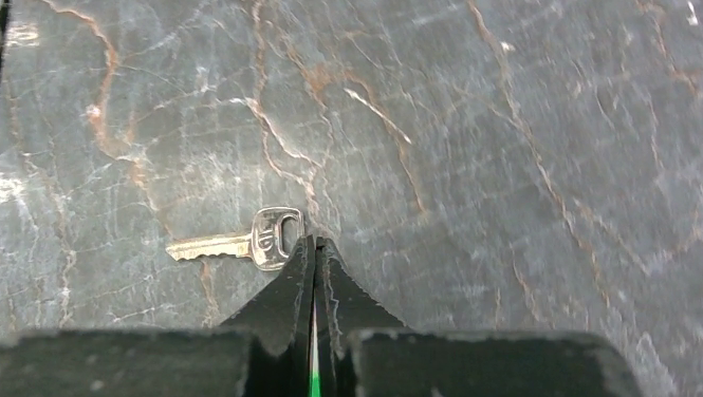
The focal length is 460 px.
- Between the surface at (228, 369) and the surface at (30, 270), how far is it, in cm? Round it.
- Close to 18 cm.
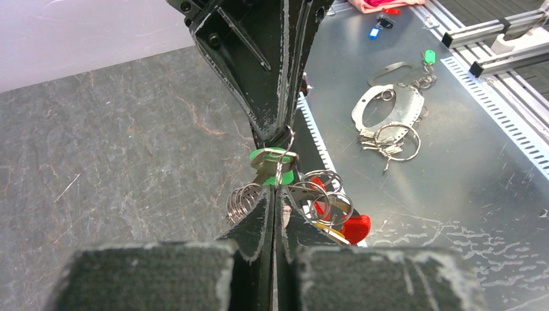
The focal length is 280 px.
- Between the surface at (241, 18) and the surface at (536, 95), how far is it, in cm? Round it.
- Close to 69 cm.
